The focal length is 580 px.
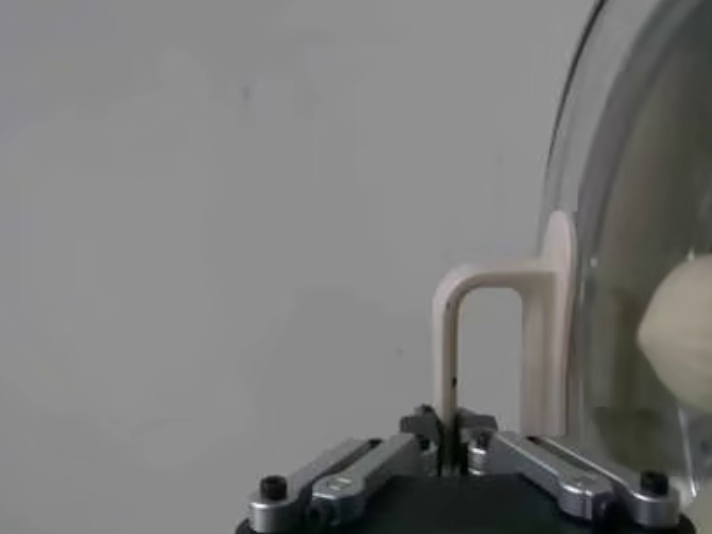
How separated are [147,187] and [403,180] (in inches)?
9.10

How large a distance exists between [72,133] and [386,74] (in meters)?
0.285

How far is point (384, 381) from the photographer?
0.538 metres

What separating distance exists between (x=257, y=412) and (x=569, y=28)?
1.463 feet

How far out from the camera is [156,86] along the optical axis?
1.720 feet

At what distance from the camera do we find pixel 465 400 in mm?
534

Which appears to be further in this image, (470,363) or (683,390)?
(470,363)

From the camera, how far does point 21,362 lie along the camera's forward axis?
1.899 ft

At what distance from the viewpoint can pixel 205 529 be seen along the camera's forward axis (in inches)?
22.90

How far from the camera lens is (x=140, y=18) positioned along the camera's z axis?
51.8 centimetres

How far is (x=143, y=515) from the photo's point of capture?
587mm

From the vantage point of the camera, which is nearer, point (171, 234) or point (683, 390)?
point (683, 390)

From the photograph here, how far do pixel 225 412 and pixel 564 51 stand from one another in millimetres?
450

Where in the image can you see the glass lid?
(620, 187)

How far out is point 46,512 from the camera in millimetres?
599

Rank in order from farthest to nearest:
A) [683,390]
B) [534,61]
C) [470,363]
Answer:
[470,363]
[534,61]
[683,390]

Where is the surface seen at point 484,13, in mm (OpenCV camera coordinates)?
(109, -214, 481)

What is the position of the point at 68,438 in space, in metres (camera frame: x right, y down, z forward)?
(-0.279, 0.169, 0.585)
